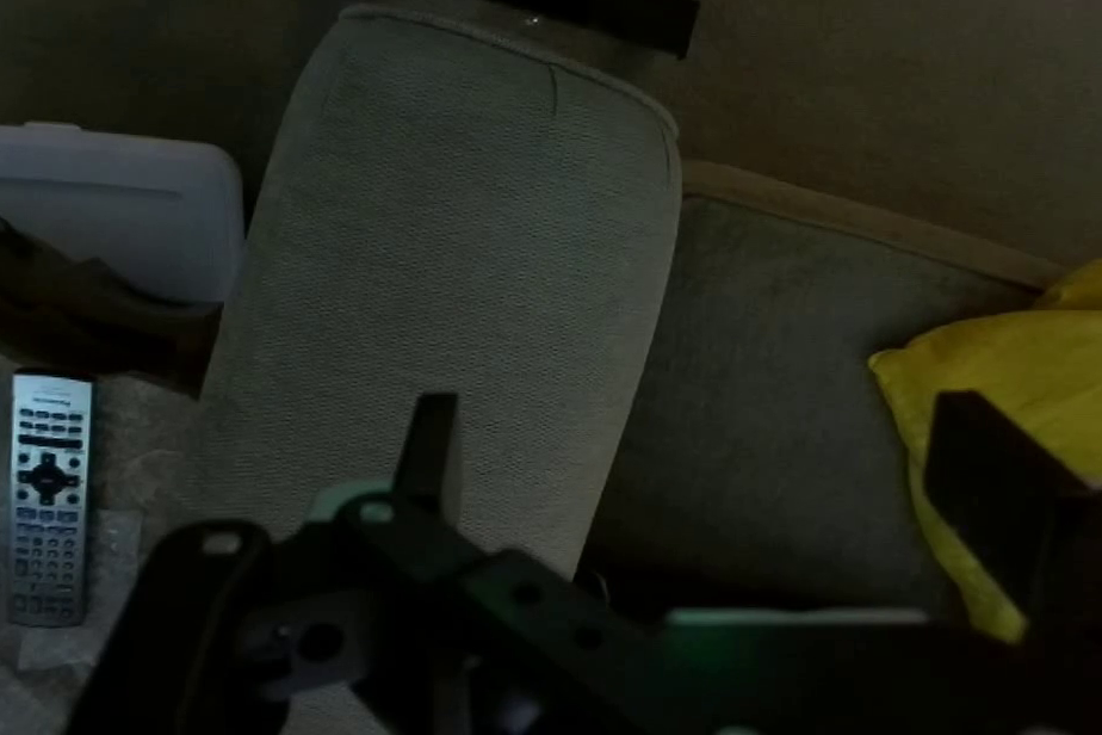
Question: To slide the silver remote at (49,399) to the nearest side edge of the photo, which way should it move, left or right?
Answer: left

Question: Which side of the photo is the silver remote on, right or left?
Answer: left

